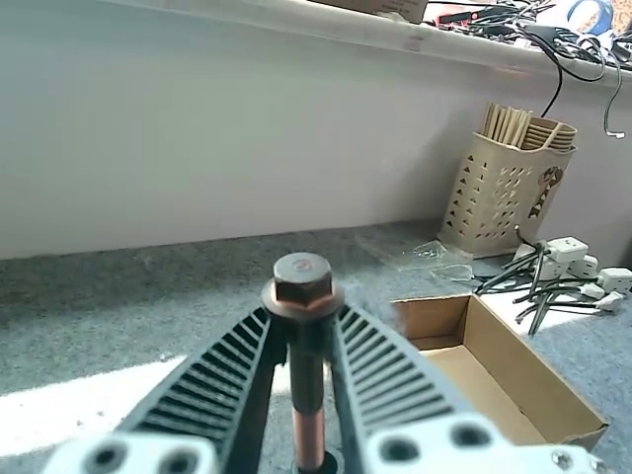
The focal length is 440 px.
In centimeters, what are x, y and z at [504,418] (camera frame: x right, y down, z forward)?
(15.2, 14.7, 36.2)

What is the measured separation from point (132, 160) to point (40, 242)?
0.395ft

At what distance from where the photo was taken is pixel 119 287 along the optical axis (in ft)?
1.39

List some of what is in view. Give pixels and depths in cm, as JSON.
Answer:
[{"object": "copper bolt", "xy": [304, 341], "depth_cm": 11.6}, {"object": "perforated beige holder", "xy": [499, 188], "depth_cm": 57.7}]

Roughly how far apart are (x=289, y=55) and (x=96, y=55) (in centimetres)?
18.4

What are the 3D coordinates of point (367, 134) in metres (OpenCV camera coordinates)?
(0.066, -0.130, 0.566)

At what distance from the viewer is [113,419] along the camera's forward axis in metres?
0.30

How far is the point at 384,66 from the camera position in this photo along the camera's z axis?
0.53 meters

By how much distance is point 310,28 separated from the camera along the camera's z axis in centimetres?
43.2

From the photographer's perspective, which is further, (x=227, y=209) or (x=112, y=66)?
(x=227, y=209)

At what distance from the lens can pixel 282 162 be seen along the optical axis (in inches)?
20.69

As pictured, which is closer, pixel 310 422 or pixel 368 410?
pixel 368 410

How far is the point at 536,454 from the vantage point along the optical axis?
69 mm

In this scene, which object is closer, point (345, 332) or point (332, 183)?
point (345, 332)

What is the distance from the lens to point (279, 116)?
49.4cm

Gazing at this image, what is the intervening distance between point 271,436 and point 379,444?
263mm

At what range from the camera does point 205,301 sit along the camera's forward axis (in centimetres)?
42.8

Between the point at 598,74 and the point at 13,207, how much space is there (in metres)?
0.79
